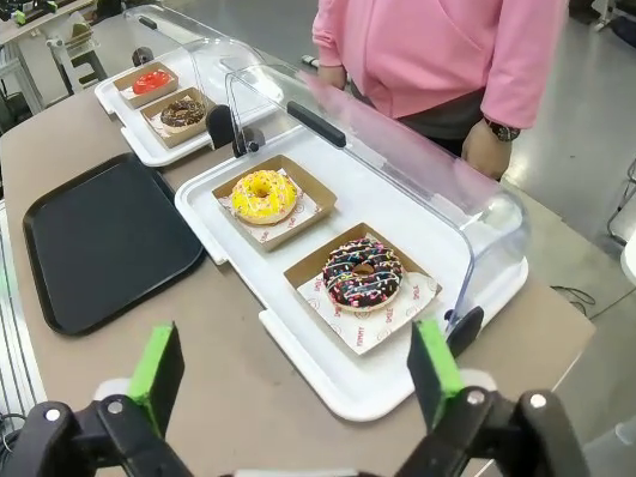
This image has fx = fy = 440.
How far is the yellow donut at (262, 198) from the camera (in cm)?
63.0
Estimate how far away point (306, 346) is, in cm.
46.2
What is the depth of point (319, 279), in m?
0.517
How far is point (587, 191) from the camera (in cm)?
149.3
